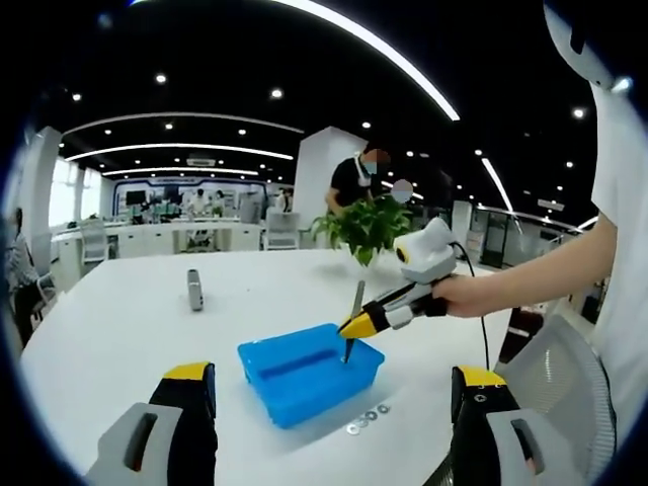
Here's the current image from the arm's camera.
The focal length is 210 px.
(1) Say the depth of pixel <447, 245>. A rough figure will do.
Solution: 251 millimeters.
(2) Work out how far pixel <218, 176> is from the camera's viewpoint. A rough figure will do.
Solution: 4850 millimeters.
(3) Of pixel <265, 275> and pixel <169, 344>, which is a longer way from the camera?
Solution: Pixel <265, 275>.
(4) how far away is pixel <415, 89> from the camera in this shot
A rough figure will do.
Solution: 1785 millimeters.
